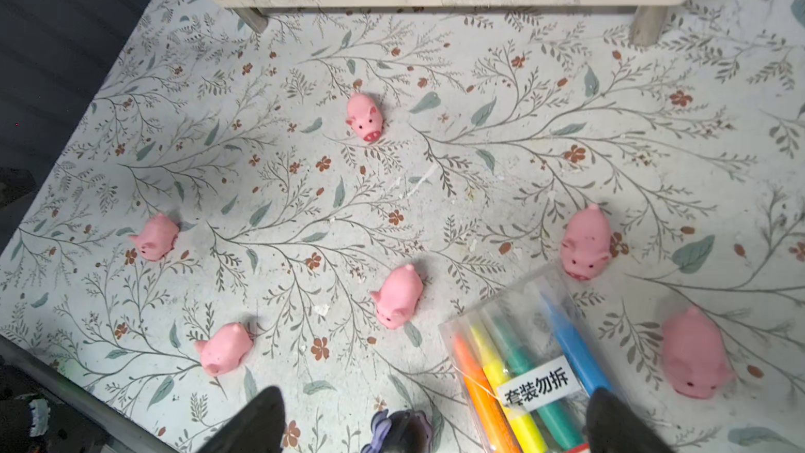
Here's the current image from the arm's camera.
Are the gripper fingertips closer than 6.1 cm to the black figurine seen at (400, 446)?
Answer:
nope
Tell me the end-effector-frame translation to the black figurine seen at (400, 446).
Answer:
left: 1.9 cm, down: 12.5 cm, forward: 6.4 cm
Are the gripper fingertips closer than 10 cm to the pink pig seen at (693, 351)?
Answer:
nope
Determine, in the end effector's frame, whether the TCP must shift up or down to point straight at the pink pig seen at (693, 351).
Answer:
down
